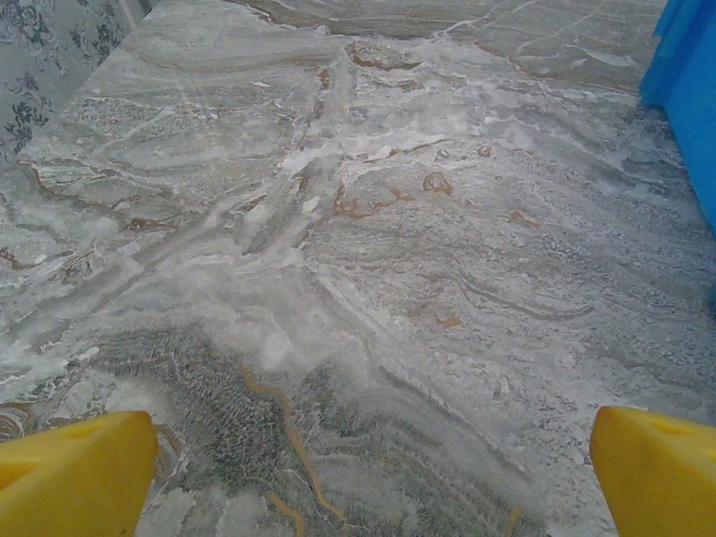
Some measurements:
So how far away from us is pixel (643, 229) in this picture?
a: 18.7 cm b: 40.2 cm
a: 18.7 cm
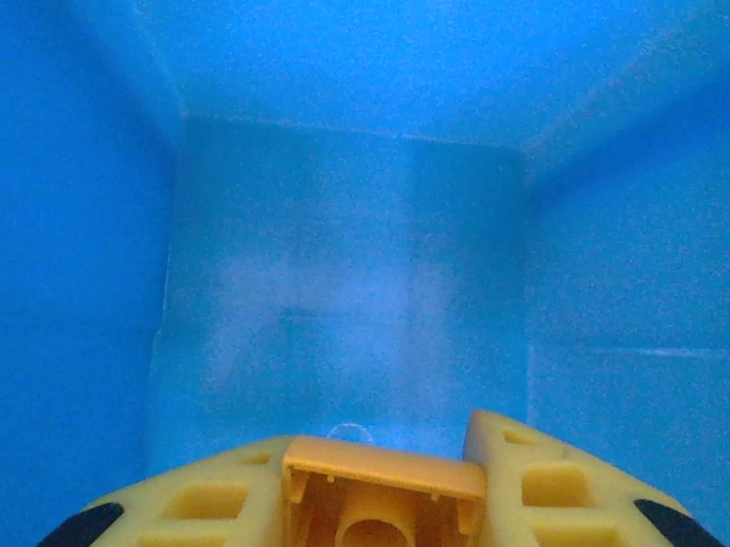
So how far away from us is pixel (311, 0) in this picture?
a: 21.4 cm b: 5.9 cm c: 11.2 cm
c: 11.2 cm
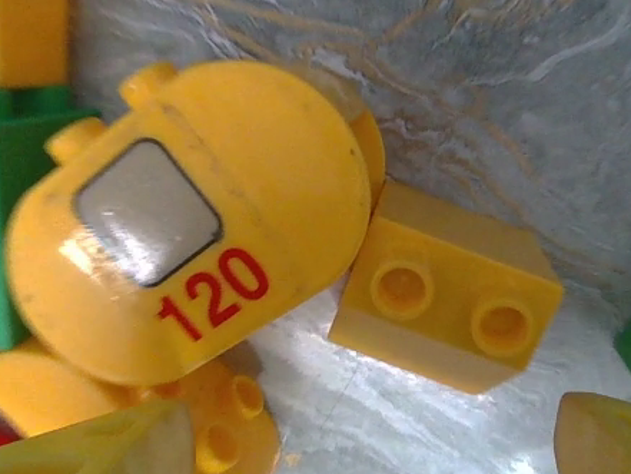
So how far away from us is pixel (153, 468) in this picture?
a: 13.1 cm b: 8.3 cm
b: 8.3 cm
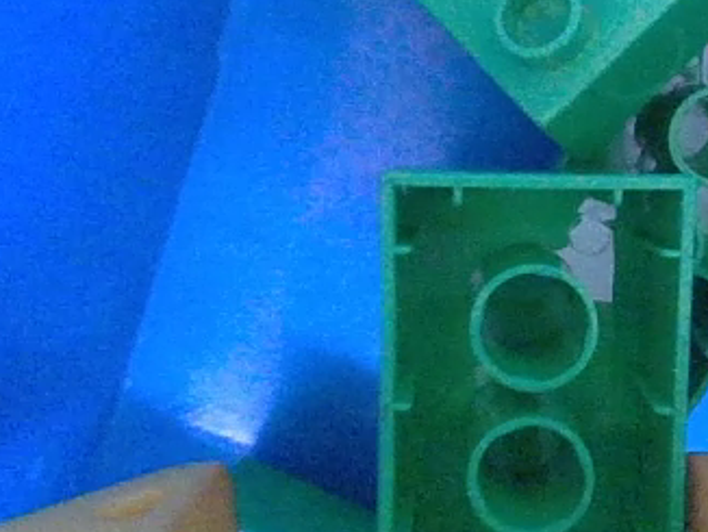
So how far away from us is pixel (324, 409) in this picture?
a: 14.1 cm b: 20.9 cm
a: 14.1 cm
